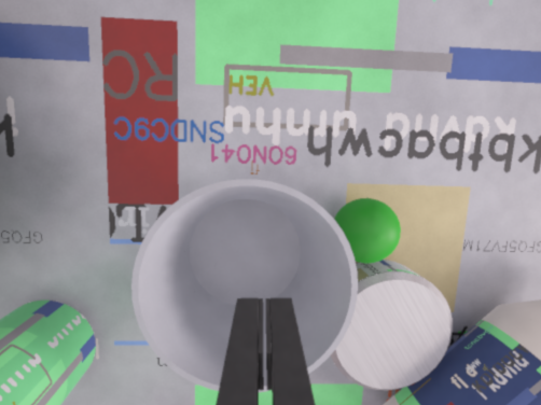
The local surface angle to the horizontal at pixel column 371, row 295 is 0°.
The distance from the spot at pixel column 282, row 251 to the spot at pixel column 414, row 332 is 10.0cm.
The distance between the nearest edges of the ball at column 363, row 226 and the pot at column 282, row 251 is 1.4cm.
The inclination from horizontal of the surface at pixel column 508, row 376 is 50°.
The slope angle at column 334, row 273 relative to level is 80°.
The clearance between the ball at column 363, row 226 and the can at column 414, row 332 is 0.6cm.
